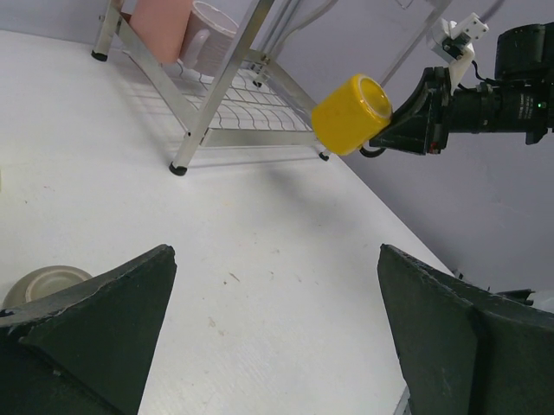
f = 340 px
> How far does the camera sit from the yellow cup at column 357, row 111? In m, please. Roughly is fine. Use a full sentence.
In this image, the depth of the yellow cup at column 357, row 111 is roughly 0.45m.
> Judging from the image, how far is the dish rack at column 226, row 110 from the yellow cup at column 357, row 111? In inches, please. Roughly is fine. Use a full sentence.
The estimated distance from the yellow cup at column 357, row 111 to the dish rack at column 226, row 110 is 12in.
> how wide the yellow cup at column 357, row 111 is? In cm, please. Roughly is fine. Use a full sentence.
The width across the yellow cup at column 357, row 111 works out to 11cm.
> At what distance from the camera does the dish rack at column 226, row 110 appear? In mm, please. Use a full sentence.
From the lens, the dish rack at column 226, row 110 is about 665mm away.
